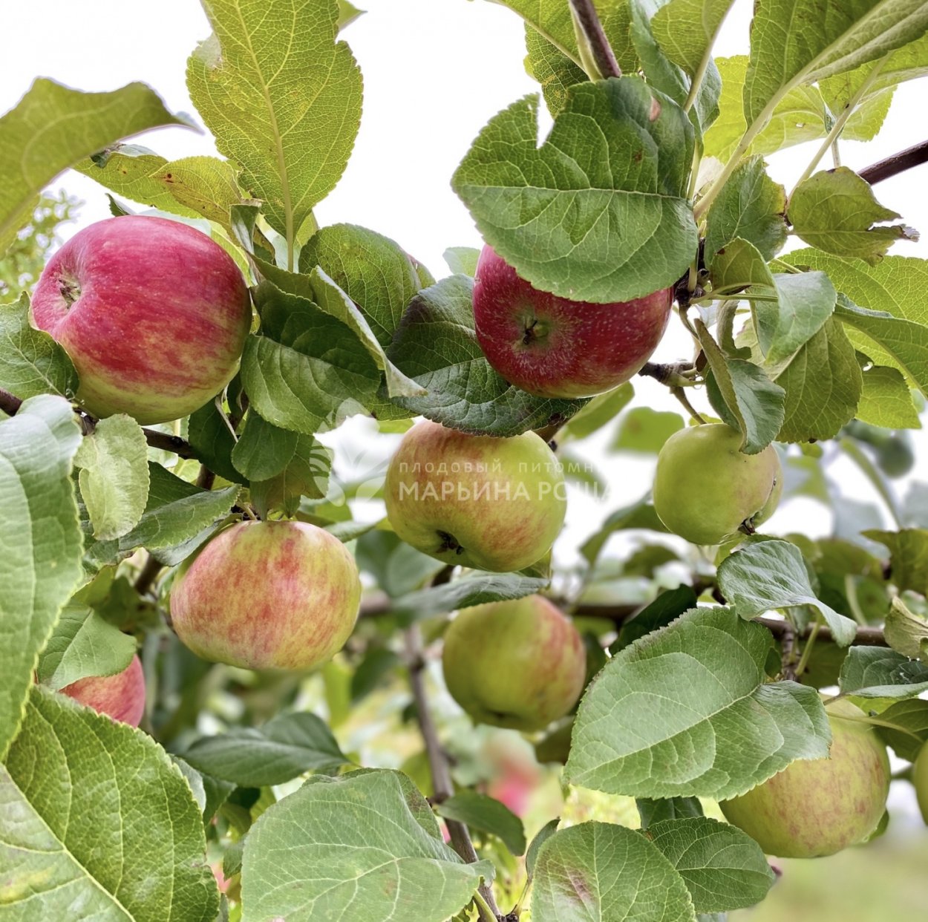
the green leaf at (x=693, y=713) distance from lens (mm):
428
nearest to cam (the spot at pixel (x=592, y=234)|the green apple at (x=267, y=595)):
spot at pixel (x=592, y=234)
measured depth of the apple at (x=145, y=315) (mm):
433
range the green apple at (x=267, y=595) to the green leaf at (x=693, y=713) (mm):
158
the spot at pixel (x=581, y=340) z distance from camera (mm):
433
depth at the spot at pixel (x=79, y=280) (mm):
443
measured depth of the spot at pixel (x=145, y=237) (mm):
440
